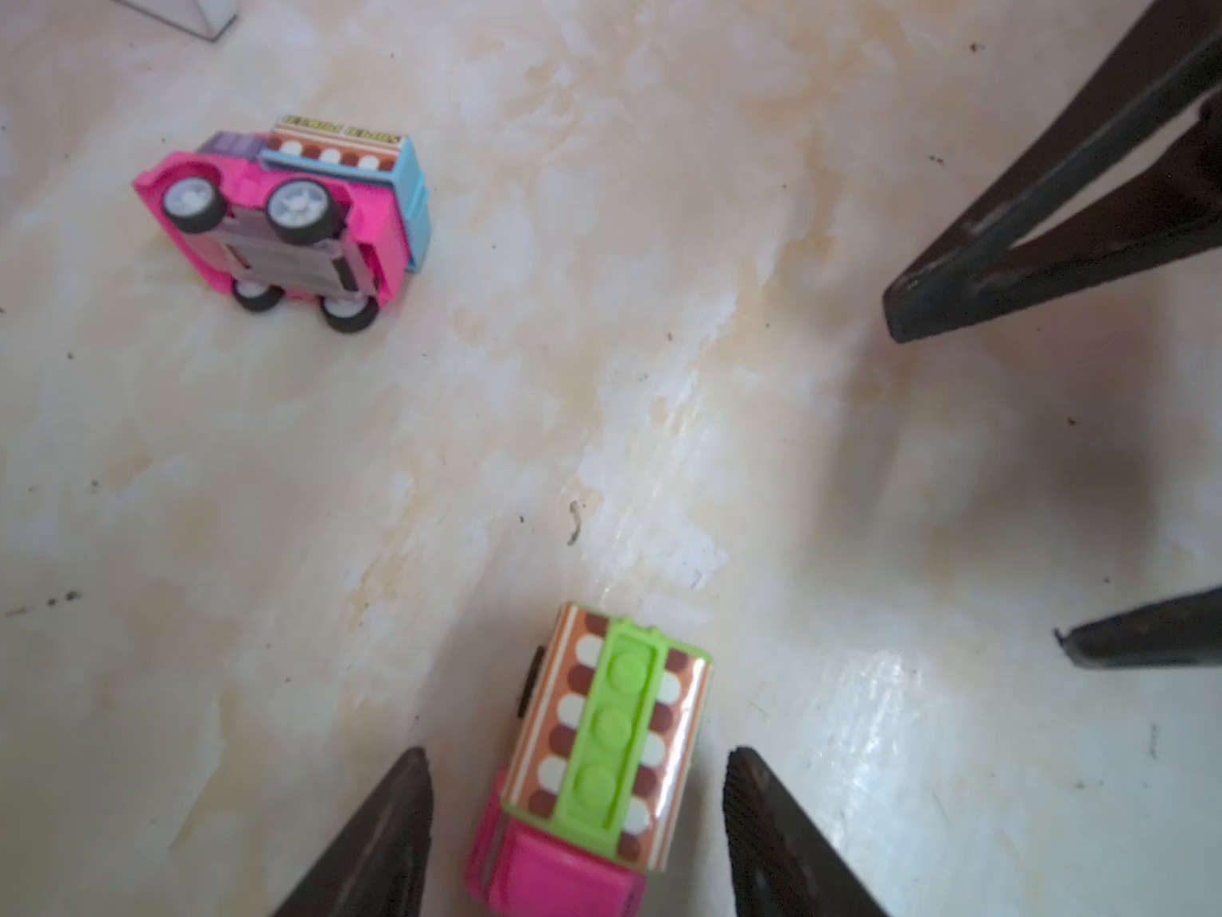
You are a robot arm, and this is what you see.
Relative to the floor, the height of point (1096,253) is 33 mm.
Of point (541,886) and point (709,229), point (709,229) is lower.
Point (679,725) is 27 mm above the floor.
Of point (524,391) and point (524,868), point (524,868) is higher.
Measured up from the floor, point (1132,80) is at 57 mm.
